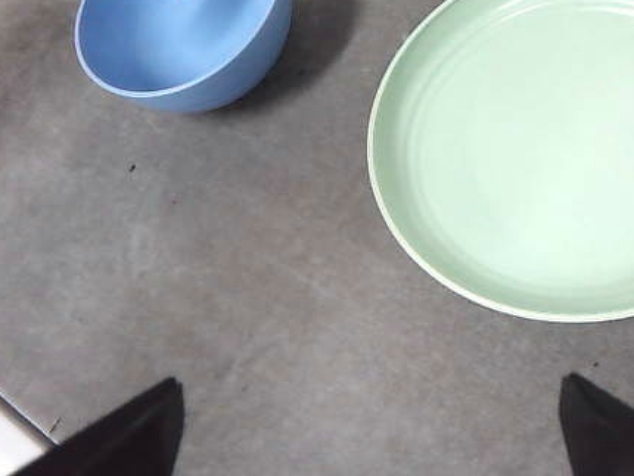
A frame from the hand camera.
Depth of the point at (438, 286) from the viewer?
I'd estimate 331 millimeters.
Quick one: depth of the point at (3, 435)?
Maybe 392 millimeters.
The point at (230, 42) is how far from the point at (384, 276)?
Close to 194 millimeters.
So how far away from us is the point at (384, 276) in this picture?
It's roughly 344 millimeters from the lens.
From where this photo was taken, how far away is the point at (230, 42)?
Close to 434 millimeters.
